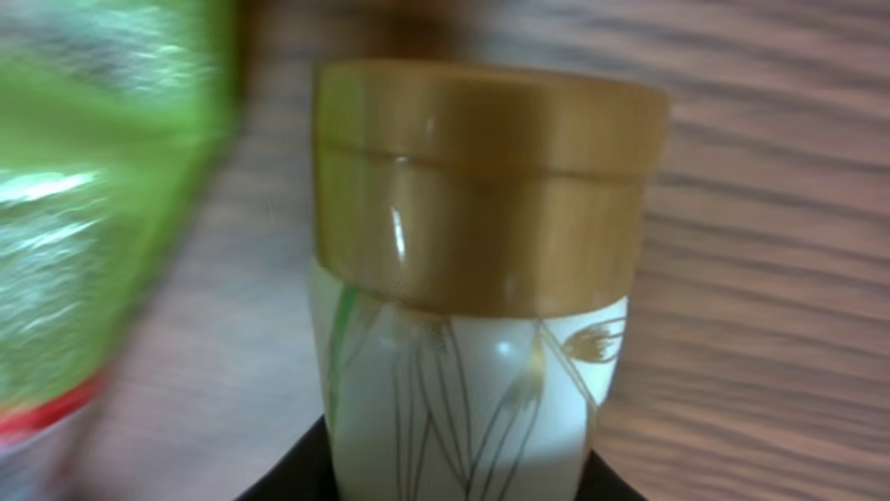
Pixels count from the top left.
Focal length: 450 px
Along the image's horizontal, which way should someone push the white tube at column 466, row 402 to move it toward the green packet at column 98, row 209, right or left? Left.
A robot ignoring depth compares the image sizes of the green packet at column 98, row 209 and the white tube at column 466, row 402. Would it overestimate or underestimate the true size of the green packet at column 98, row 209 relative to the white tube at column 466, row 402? Underestimate.
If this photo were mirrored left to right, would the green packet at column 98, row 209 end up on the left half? No.
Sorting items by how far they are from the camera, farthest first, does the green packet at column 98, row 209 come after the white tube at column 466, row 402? No.
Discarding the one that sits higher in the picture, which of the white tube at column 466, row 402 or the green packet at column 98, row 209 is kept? The white tube.
